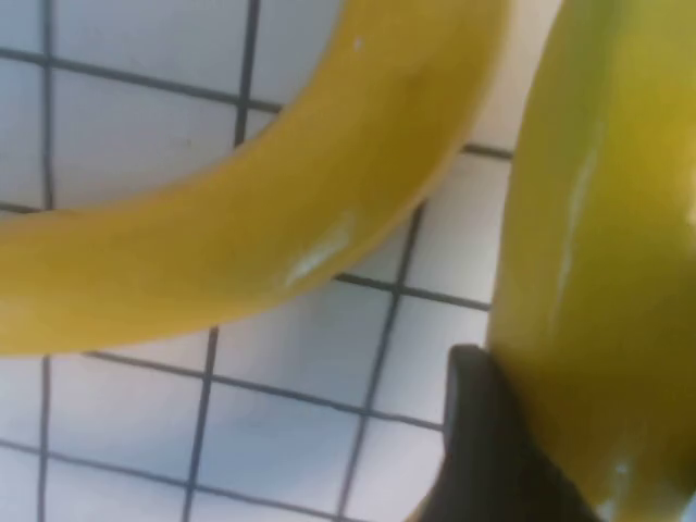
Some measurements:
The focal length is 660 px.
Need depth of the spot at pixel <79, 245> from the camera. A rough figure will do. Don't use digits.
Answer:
one hundred fifty-five millimetres
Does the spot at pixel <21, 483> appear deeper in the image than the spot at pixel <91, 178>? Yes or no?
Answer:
yes
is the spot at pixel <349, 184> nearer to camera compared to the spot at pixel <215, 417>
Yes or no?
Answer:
yes
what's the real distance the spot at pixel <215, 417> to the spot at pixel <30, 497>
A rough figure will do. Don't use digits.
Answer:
seventy-five millimetres
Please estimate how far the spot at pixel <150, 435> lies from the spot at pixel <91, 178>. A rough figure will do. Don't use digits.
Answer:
eighty-three millimetres
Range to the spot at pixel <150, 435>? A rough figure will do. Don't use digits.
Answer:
two hundred eleven millimetres
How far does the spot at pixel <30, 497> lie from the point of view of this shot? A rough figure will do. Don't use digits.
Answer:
two hundred twenty-five millimetres
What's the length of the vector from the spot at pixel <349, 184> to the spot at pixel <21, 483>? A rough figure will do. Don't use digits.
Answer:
one hundred sixty-one millimetres
